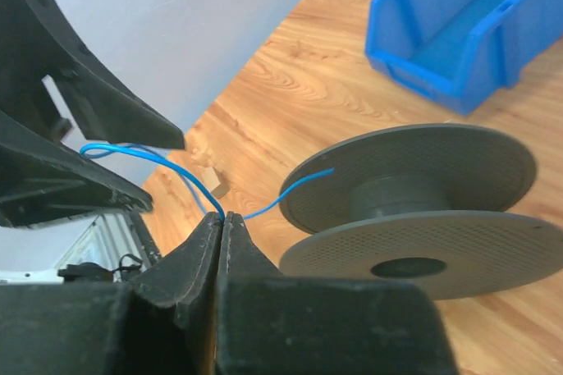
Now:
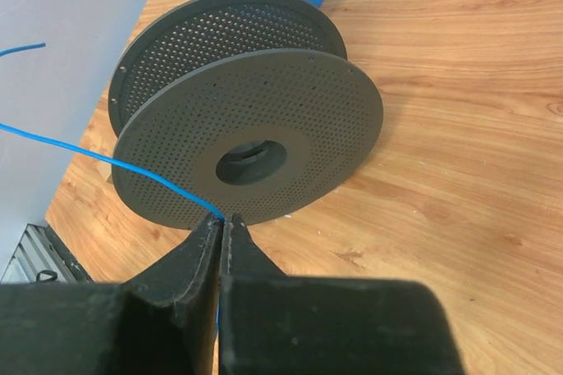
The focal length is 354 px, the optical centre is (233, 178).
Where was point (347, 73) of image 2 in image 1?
[561, 240]
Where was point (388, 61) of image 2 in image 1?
[556, 190]
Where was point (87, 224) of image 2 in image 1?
[177, 222]
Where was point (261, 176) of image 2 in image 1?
[406, 275]
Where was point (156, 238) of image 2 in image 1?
hidden
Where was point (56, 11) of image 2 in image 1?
[199, 14]
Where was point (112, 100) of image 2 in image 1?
[297, 173]
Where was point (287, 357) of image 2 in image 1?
on the gripper
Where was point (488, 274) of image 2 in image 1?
out of view
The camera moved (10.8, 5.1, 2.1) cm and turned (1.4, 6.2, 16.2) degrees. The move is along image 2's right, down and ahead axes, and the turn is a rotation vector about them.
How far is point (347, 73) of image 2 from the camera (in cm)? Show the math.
Match in image 1: (561, 240)
Lens distortion: small
With the camera's turn undone = (561, 240) rotated by (-1.4, -6.2, -16.2) degrees = (502, 162)
Shift in x = 502 - 347 = 155 px
Pixels from centre = 502 - 233 = 269 px
Depth = (focal length * move right - pixels from centre * move ahead) / shift = (354 * 10.8 - 269 * 2.1) / 155 = (3823.2 - 564.9) / 155 = 3258.3 / 155 = 21.0 cm
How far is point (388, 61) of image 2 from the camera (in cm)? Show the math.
Match in image 1: (556, 190)
Lens distortion: small
With the camera's turn undone = (556, 190) rotated by (-1.4, -6.2, -16.2) degrees = (485, 119)
Shift in x = 485 - 388 = 97 px
Pixels from centre = 485 - 233 = 252 px
Depth = (focal length * move right - pixels from centre * move ahead) / shift = (354 * 10.8 - 252 * 2.1) / 97 = (3823.2 - 529.2) / 97 = 3294 / 97 = 34.0 cm
